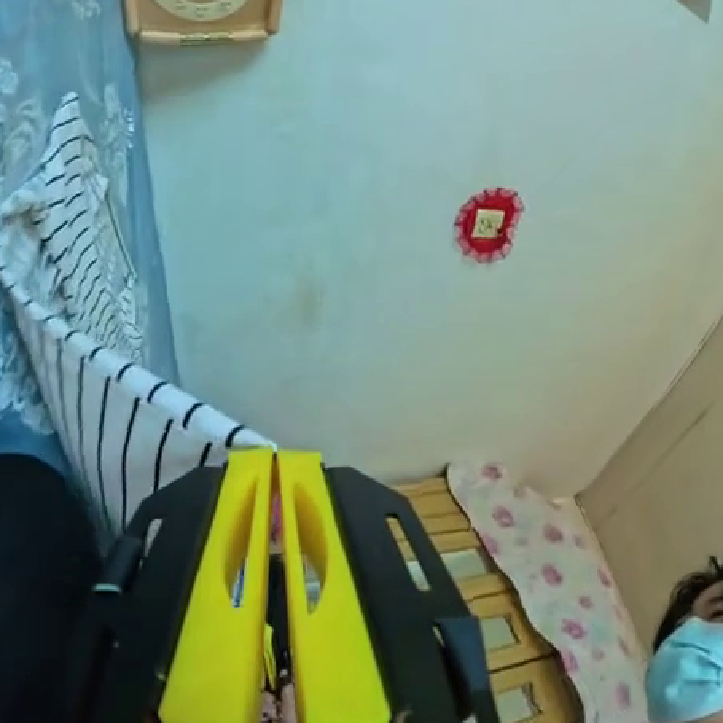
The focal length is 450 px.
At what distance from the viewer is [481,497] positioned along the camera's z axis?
10.525 ft

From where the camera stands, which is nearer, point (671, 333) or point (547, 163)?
point (547, 163)

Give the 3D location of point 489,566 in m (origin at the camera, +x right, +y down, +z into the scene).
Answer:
(0.928, 1.345, 2.804)

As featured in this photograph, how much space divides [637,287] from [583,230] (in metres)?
0.578

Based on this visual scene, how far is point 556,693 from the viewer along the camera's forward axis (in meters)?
2.149

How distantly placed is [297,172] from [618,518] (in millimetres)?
3190

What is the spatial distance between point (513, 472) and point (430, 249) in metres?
2.104

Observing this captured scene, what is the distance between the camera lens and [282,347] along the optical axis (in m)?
2.183

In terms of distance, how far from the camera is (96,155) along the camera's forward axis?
0.844 m

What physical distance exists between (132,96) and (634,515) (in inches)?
145.79

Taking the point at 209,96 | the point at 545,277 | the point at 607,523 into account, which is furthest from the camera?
the point at 607,523

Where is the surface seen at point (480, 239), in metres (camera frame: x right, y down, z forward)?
(0.526, -0.545, 1.958)

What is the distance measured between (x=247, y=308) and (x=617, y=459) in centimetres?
293.2

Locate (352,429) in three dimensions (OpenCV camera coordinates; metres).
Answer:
(-0.050, 0.408, 2.722)

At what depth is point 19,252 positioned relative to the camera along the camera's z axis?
474 mm

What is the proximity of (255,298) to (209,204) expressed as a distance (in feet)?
1.582

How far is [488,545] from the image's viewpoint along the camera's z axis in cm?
290.4

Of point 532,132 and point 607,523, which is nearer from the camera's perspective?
point 532,132

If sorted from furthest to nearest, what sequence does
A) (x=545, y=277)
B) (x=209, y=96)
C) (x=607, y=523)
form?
(x=607, y=523) > (x=545, y=277) > (x=209, y=96)

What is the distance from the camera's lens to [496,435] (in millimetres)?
2987

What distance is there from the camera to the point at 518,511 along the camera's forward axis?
3178 mm

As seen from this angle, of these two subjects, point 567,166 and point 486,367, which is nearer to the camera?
point 567,166

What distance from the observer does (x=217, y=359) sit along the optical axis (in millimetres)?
2137
